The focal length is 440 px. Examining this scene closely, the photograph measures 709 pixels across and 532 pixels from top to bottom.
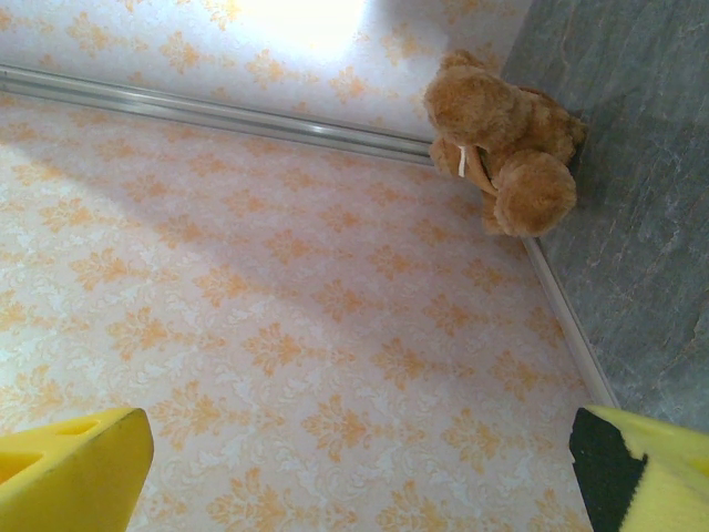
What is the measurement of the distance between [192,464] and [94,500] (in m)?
0.279

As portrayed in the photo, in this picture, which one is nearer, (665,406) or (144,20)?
(665,406)

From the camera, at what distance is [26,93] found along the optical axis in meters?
0.624

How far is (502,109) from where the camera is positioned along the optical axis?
0.360 metres

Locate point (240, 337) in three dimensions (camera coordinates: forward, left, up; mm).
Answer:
(414, 103, -67)

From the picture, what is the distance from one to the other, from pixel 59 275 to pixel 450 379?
39.6 cm

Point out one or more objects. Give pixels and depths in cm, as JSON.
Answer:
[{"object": "teddy bear", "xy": [504, 150], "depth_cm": 43.6}]

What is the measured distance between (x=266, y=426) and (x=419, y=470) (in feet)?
0.431

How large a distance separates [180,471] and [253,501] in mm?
59

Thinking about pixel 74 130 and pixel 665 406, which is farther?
pixel 74 130

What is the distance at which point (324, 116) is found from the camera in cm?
69.2

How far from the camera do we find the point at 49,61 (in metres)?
0.626

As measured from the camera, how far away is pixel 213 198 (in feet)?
1.802

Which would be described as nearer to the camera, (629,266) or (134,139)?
(629,266)

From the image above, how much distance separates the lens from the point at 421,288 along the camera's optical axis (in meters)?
0.510

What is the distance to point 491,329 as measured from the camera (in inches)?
19.12

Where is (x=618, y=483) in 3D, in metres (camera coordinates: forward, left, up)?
(0.076, -0.047, -0.038)

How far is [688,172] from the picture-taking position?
0.313 m
